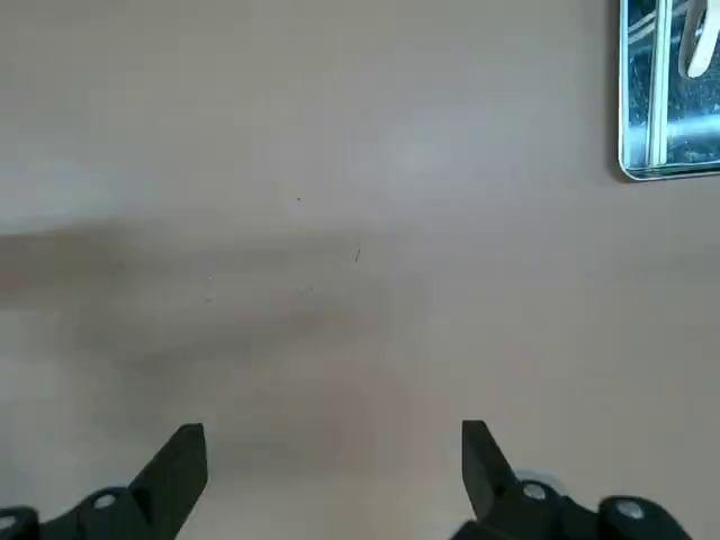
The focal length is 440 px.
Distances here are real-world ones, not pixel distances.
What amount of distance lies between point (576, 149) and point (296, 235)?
1.124 ft

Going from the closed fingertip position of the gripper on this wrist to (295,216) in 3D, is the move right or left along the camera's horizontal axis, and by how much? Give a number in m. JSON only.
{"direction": "left", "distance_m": 0.072}

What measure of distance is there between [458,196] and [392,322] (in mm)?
173

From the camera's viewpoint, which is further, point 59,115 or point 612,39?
point 59,115

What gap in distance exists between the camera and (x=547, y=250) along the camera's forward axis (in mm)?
520

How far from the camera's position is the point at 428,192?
51.5 cm

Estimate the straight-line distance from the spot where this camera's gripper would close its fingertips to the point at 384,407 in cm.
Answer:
42.7

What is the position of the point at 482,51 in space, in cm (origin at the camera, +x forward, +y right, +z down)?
(48.6, 13.5, -24.8)

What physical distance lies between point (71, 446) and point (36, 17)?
1.786 feet

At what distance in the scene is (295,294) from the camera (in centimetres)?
54.4

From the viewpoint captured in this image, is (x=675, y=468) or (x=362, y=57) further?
(x=675, y=468)

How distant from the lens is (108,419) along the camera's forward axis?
0.587 m

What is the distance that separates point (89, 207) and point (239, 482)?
0.410m

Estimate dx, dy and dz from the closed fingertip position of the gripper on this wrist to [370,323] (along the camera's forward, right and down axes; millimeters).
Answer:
(390, 20, 10)

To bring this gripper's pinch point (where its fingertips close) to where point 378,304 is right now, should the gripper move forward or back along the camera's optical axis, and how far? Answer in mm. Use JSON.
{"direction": "forward", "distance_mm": 385}

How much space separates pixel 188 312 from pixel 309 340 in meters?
0.160

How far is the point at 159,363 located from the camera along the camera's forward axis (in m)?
0.570

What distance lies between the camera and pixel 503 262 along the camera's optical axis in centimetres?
52.5

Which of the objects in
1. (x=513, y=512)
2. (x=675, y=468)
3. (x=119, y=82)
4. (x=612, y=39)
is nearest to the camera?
(x=513, y=512)

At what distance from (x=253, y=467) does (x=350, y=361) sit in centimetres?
20.3

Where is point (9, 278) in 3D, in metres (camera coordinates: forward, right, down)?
(0.560, -0.456, 0.008)

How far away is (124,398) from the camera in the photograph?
58.0cm

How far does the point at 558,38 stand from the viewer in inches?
18.88

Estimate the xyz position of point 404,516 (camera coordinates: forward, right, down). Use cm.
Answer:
(58.9, 5.8, 33.4)

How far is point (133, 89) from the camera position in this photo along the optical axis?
512mm

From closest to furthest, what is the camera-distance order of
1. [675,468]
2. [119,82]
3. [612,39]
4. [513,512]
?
[513,512] → [612,39] → [119,82] → [675,468]

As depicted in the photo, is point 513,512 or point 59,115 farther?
point 59,115
